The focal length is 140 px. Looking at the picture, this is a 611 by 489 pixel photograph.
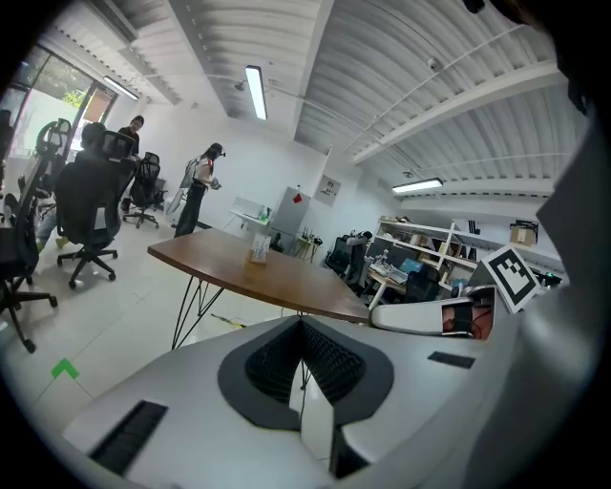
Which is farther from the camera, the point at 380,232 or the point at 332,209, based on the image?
the point at 380,232

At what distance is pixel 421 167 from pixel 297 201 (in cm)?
264.1

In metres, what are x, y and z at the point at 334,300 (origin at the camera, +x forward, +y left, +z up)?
(0.657, -0.147, -0.280)

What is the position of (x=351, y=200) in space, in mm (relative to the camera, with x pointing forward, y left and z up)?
(3320, -1155, 1022)

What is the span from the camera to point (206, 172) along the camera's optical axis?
172.3 cm

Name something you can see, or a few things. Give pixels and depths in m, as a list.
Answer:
- table (286, 278): 0.694 m
- holder (259, 249): 0.715 m

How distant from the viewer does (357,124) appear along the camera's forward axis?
2040 mm

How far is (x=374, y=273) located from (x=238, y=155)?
3.63 m

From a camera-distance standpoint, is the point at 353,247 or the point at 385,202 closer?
the point at 353,247

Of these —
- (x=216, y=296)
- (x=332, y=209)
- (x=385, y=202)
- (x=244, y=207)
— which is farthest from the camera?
(x=385, y=202)

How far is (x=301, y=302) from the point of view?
531mm

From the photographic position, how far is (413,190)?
3217 mm

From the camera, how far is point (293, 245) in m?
3.10

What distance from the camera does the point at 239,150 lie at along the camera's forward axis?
2814mm

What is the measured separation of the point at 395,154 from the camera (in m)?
2.29

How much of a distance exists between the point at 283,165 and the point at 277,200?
2.686 ft

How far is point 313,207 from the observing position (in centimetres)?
316.2

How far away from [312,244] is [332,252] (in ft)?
1.94
